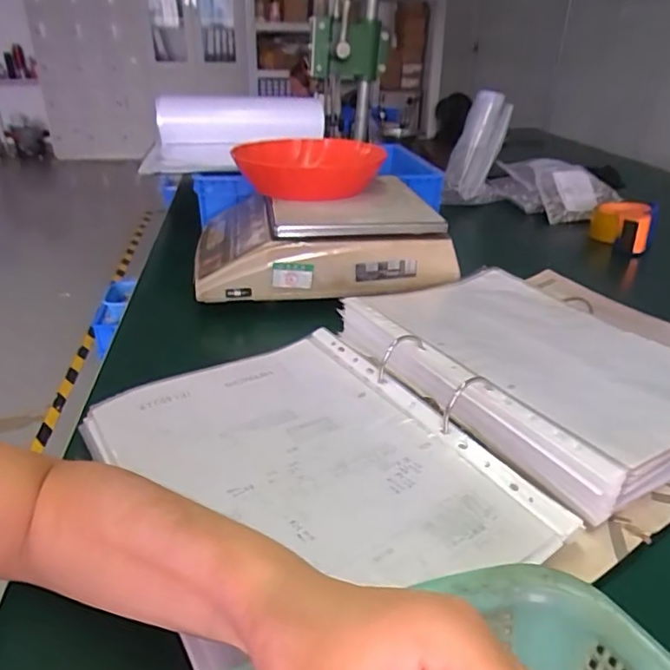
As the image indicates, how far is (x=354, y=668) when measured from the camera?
0.165m

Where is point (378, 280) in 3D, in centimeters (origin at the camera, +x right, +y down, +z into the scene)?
(5.2, -6.5, 65.0)

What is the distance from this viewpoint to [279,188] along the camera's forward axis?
2.191 ft

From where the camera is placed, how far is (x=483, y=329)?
1.792 ft

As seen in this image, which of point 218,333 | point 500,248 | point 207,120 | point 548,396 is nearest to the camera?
point 548,396

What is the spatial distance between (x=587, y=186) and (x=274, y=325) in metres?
0.681

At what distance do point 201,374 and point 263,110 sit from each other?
61.2cm

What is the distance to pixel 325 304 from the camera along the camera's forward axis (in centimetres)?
66.5

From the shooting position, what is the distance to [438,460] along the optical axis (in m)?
0.404

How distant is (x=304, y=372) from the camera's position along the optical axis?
1.652 ft

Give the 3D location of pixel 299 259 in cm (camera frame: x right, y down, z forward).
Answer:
(-4.0, -8.6, 62.1)

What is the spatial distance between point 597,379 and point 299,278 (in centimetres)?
32.6

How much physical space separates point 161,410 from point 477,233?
2.565 ft

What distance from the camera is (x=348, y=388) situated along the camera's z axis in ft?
1.577

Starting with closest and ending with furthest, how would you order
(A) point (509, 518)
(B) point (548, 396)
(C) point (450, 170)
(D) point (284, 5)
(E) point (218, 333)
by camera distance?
(A) point (509, 518), (B) point (548, 396), (E) point (218, 333), (C) point (450, 170), (D) point (284, 5)

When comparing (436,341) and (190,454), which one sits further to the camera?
(436,341)

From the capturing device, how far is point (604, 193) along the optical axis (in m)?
1.031

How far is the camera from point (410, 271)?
2.143 ft

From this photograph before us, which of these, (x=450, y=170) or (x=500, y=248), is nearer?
(x=500, y=248)

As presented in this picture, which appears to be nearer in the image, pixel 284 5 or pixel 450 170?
pixel 450 170

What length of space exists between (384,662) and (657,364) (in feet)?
1.429

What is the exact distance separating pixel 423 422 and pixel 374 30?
0.908 m

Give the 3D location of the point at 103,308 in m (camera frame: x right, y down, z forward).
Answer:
(-0.680, -0.078, 1.597)
